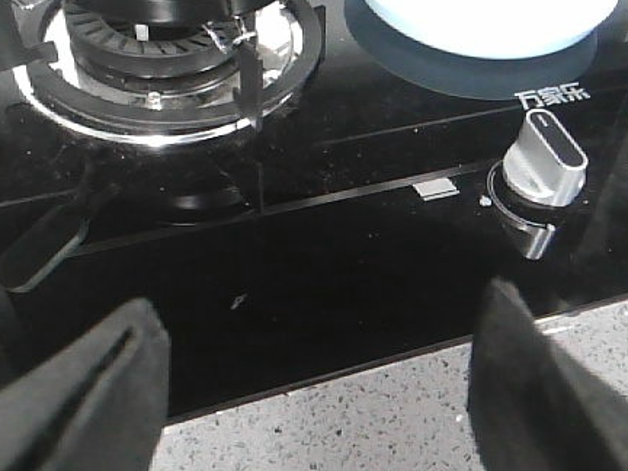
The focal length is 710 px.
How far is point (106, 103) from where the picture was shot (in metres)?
0.385

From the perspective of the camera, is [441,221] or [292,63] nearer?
[441,221]

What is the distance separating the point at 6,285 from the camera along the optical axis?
0.330 m

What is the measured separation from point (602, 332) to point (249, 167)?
193mm

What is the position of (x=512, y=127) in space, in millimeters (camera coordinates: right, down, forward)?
(115, -63, 408)

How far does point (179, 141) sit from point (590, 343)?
23.1cm

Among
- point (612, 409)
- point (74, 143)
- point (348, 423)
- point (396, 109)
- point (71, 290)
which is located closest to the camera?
point (612, 409)

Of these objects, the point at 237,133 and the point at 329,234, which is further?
the point at 237,133

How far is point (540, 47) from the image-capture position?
436mm

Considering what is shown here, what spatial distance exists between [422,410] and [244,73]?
0.186 metres

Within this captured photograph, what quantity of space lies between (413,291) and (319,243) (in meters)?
0.052

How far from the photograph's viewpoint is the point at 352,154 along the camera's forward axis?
39.1 cm

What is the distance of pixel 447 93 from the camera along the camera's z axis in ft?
1.396

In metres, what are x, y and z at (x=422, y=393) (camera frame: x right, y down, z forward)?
(0.046, 0.067, 0.308)

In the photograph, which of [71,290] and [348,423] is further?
[71,290]

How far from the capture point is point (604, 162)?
0.393 meters

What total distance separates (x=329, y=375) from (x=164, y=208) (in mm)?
122

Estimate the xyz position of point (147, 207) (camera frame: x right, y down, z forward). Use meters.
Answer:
(-0.084, -0.014, 0.362)

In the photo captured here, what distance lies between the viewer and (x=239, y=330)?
0.319 m

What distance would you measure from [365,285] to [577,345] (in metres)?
0.099

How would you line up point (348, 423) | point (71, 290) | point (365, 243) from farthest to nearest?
point (365, 243), point (71, 290), point (348, 423)

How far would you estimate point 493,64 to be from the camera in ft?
1.456

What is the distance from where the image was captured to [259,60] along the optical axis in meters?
0.348
